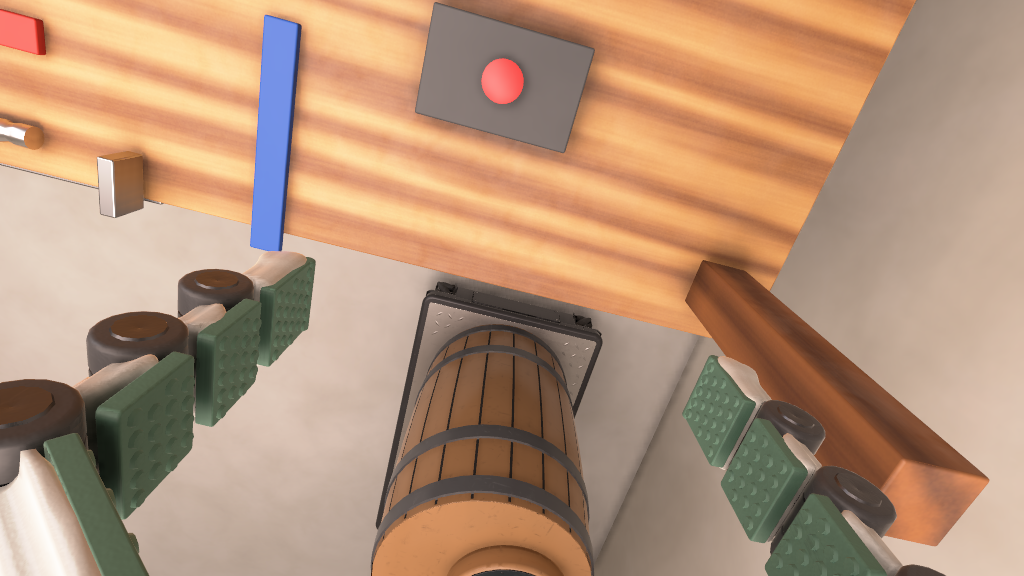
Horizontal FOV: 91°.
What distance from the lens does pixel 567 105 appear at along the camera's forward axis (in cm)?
44.2

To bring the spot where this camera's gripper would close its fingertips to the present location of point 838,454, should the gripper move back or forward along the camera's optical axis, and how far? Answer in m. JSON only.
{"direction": "forward", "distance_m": 0.143}

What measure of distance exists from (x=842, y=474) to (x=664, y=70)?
431 mm

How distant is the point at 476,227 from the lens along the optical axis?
517mm

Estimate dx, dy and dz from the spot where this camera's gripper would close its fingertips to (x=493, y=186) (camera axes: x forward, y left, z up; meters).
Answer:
(0.352, 0.018, 0.117)

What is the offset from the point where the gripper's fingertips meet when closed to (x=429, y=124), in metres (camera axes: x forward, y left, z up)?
(0.330, 0.078, 0.171)

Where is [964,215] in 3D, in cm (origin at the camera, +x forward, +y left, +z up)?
(74.4, -67.1, 10.7)

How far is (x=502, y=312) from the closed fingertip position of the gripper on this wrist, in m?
1.12

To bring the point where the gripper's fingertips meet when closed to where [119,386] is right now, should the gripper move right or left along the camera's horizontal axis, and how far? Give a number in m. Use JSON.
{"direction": "left", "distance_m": 0.063}

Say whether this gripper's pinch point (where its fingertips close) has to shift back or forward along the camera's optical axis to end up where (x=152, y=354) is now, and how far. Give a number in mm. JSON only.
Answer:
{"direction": "back", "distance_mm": 62}

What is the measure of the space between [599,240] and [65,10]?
0.53m

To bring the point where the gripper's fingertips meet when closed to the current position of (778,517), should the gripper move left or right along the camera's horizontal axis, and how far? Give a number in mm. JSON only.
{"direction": "right", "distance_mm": 59}

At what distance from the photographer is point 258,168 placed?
1.598 ft

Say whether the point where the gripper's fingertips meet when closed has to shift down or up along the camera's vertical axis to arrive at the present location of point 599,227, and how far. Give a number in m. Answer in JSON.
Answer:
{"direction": "up", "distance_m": 0.078}

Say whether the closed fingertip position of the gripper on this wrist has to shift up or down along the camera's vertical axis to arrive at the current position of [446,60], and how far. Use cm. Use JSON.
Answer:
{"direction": "up", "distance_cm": 21.0}

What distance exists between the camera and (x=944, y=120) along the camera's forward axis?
0.82m

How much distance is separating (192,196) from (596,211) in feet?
1.34

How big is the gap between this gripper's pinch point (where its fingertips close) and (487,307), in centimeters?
112.4

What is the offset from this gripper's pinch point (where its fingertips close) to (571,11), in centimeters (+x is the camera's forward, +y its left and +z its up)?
(29.2, -5.3, 25.8)

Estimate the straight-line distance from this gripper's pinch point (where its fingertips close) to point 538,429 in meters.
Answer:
0.81
